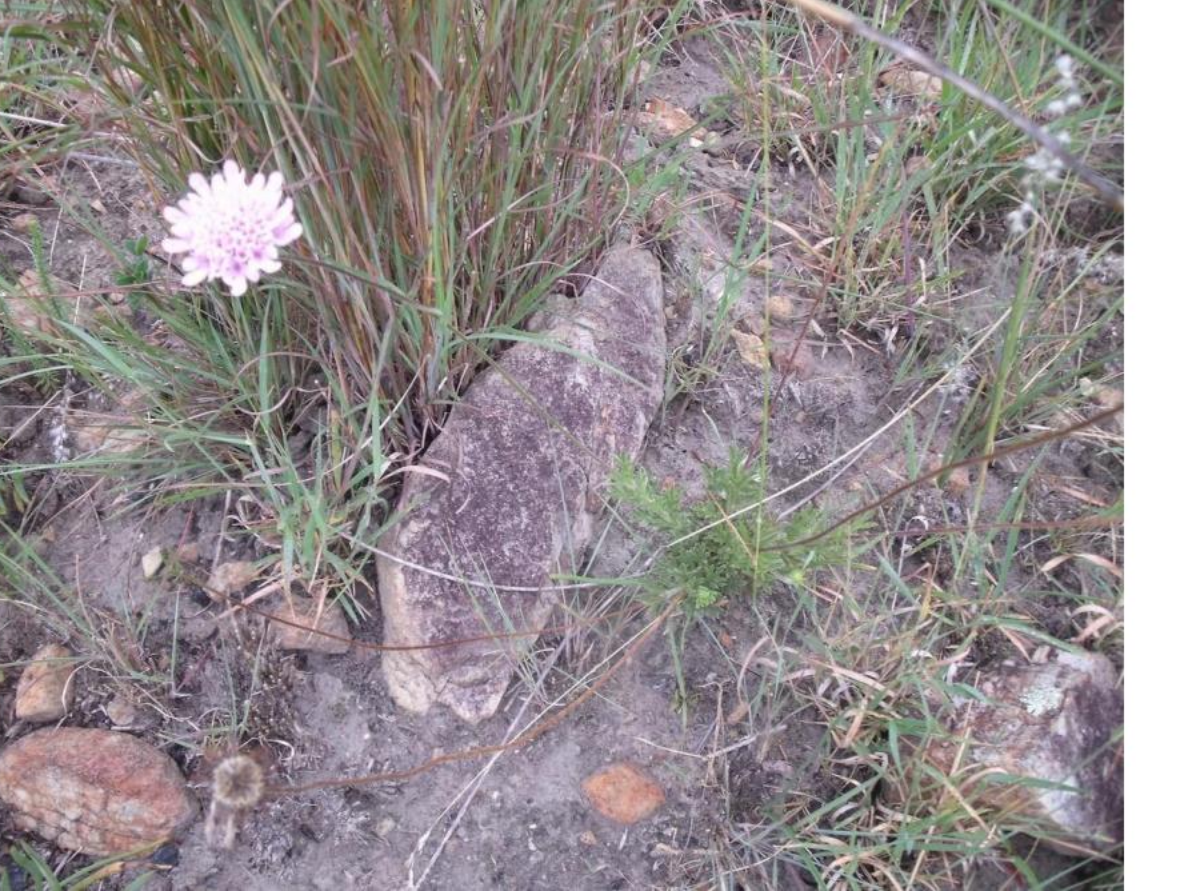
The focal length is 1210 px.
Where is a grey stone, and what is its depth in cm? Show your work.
Location: (518, 488)
Opposite edges: (403, 706), (644, 251)
Span in pixels = sqrt((644 - 403)^2 + (706 - 251)^2) = 515 px
True span ≈ 22.1 cm
Depth = focal length * true span / span in pixels = 1210 * 22.1 / 515 = 51.9 cm
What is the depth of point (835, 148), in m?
0.63
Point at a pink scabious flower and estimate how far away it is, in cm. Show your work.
Location: (231, 227)
Opposite edges: (168, 252), (291, 199)
Span in pixels = sqrt((291 - 168)^2 + (252 - 199)^2) = 134 px
True span ≈ 4.4 cm
Depth = focal length * true span / span in pixels = 1210 * 4.4 / 134 = 39.7 cm
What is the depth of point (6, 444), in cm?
53.8
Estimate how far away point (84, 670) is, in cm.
50.3
